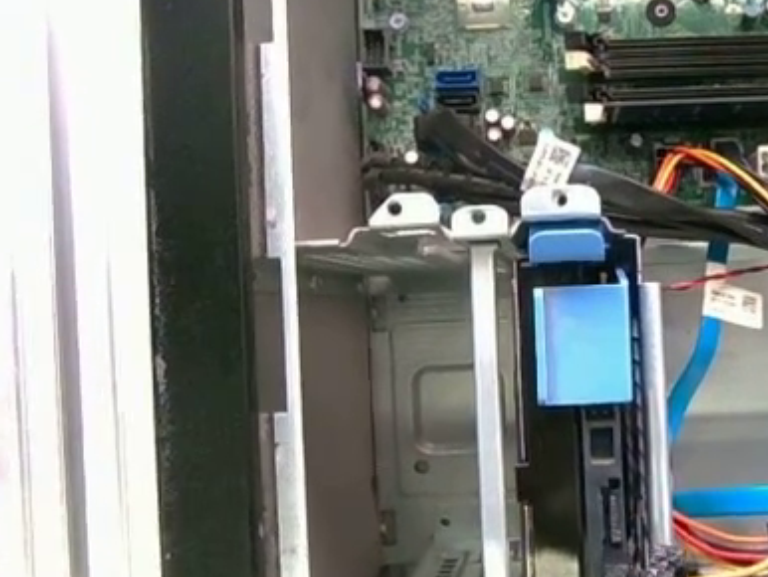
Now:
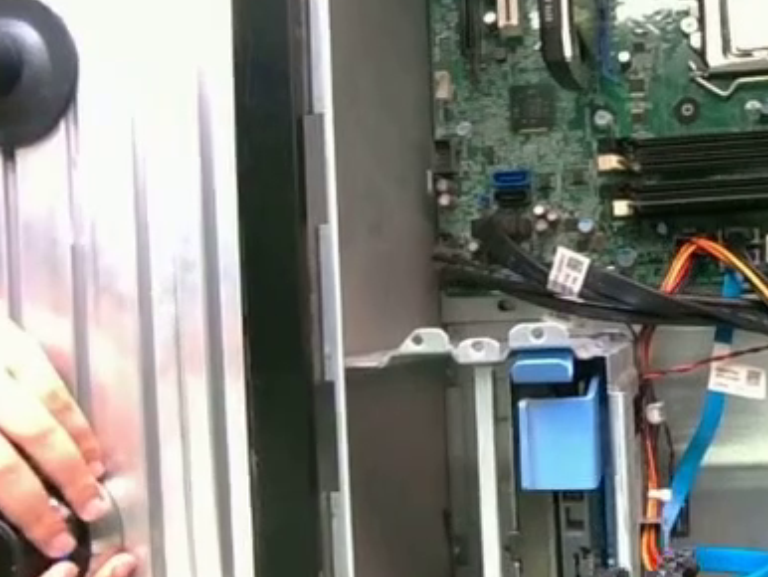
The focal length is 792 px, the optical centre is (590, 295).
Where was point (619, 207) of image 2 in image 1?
[592, 111]
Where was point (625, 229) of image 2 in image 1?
[590, 144]
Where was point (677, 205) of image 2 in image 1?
[658, 110]
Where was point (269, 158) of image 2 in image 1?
out of view
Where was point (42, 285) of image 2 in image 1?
out of view
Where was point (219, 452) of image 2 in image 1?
[72, 421]
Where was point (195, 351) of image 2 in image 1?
[40, 294]
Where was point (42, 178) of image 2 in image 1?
out of view
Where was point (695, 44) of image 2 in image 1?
out of view
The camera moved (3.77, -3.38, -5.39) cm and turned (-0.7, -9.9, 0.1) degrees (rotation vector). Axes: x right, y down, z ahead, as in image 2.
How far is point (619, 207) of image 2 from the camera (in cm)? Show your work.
Same point in image 1: (592, 111)
Lens distortion: small
With the camera's turn undone = (592, 111) rotated by (0.7, 9.9, -0.1) degrees = (730, 98)
Disparity in x = 730 − 619 = 111 px
Pixels from centre = 730 − 590 = 140 px
Depth = (focal length × move right − pixels from centre × move ahead) ÷ disparity = (792 × 3.77 − 140 × (-5.39)) ÷ 111 = (2985.84 − (-754.6)) ÷ 111 = 3740.44 ÷ 111 = 33.7 cm
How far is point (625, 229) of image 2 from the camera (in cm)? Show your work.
Same point in image 1: (590, 144)
Lens distortion: small
With the camera's turn undone = (590, 144) rotated by (0.7, 9.9, -0.1) degrees = (728, 131)
Disparity in x = 728 − 625 = 103 px
Pixels from centre = 728 − 590 = 138 px
Depth = (focal length × move right − pixels from centre × move ahead) ÷ disparity = (792 × 3.77 − 138 × (-5.39)) ÷ 103 = (2985.84 − (-743.82)) ÷ 103 = 3729.66 ÷ 103 = 36.2 cm
